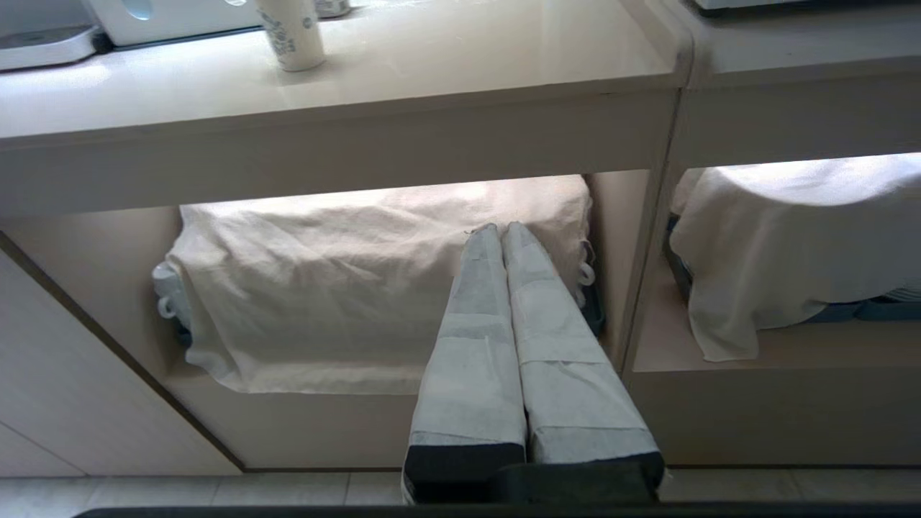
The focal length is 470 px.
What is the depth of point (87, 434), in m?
0.978
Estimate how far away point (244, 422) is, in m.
0.941
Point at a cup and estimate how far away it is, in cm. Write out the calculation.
Pixel: (291, 32)
Edge pixels: (267, 37), (319, 28)
Apparent size = √((319 - 267)² + (37 - 28)²) = 53 px
Real size ≈ 5.6 cm
Distance = focal length × real size / apparent size = 470 × 5.6 / 53 = 49.7 cm
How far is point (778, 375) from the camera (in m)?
0.755
